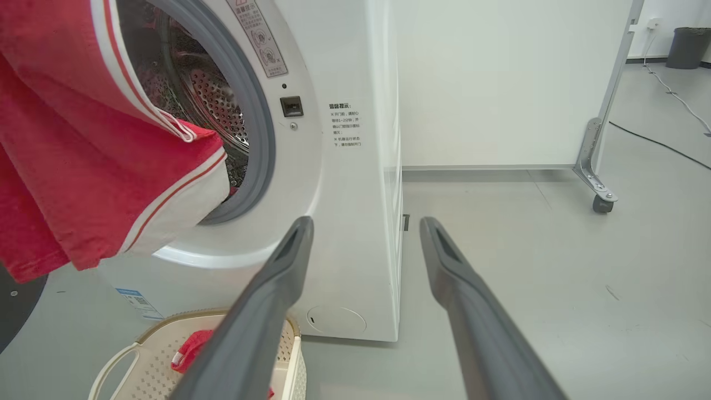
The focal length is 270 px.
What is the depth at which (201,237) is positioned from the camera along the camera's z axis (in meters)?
0.424

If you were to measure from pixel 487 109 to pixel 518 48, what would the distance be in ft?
0.536

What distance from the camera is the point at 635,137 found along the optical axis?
109.4cm

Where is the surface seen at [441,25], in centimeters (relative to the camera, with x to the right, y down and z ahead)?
(22.3, -43.3, 68.2)

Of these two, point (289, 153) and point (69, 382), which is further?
point (69, 382)

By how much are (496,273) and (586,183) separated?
0.450 m

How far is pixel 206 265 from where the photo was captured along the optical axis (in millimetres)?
433

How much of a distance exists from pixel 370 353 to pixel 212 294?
0.988 feet

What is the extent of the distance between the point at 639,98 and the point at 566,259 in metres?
1.495

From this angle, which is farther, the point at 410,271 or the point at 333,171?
the point at 410,271

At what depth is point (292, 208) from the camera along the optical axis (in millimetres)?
358

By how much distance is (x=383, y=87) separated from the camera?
0.269 metres

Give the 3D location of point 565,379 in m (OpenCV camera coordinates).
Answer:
(0.346, 0.297, 0.428)

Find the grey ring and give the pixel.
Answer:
[266,139]

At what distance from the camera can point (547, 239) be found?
0.690 metres

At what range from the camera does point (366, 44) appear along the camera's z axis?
224 mm

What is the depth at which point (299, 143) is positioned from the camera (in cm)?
30.3

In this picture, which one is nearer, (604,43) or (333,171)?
(333,171)
